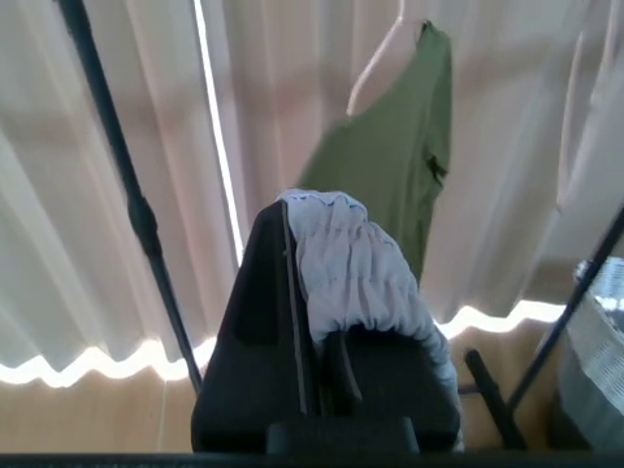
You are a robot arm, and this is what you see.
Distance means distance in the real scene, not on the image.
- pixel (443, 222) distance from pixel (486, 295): 390 millimetres
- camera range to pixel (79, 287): 1011 millimetres
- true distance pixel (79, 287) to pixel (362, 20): 887 millimetres
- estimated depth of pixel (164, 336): 1195 millimetres
